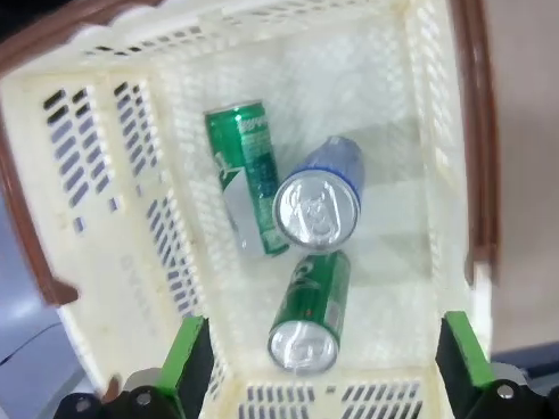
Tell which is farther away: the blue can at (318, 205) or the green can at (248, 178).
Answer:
green can
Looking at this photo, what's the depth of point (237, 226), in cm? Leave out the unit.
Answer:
34.7
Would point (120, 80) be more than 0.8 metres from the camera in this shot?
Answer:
no
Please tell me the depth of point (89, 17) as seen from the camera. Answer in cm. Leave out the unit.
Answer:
15.4
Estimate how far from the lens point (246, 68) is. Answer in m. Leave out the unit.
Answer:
0.345
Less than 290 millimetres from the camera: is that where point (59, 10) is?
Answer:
yes
